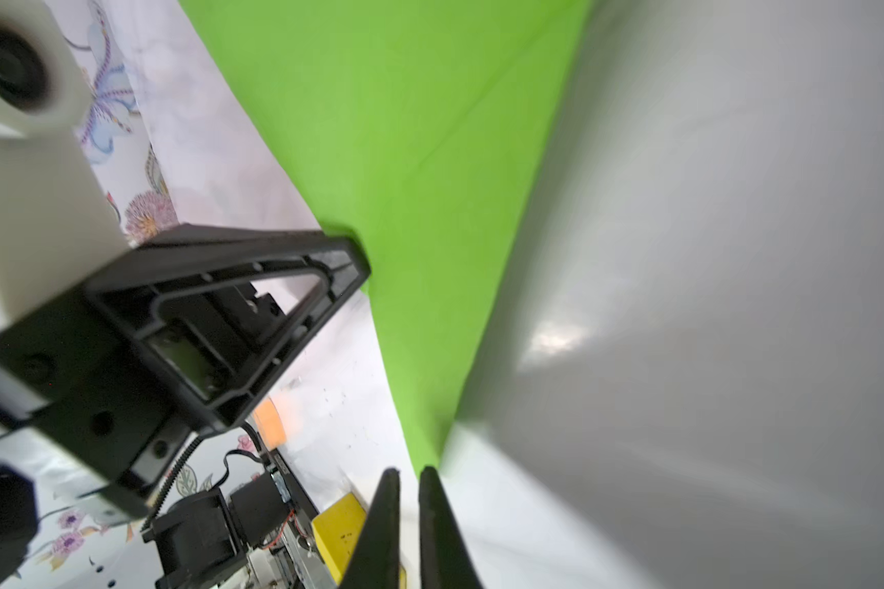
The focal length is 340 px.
The answer for where the yellow block @ column 337, row 526 is vertically in the image relative to the green paper @ column 399, row 101 is down.
In image coordinates, the gripper lies on the following side of the yellow block @ column 337, row 526: right.
toward the yellow block @ column 337, row 526, the camera-relative depth direction for the green paper @ column 399, row 101: farther
